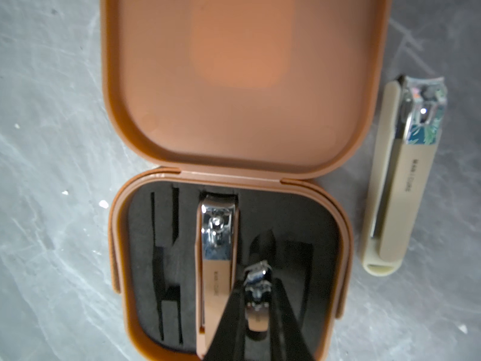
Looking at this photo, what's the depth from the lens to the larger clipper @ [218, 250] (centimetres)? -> Approximately 9 cm.
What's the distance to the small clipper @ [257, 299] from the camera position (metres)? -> Approximately 0.09 m.
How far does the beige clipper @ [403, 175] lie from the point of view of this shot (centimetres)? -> Approximately 9 cm.
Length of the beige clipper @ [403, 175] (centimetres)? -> Approximately 9 cm.
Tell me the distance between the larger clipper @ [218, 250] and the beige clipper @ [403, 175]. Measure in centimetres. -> Approximately 9 cm.
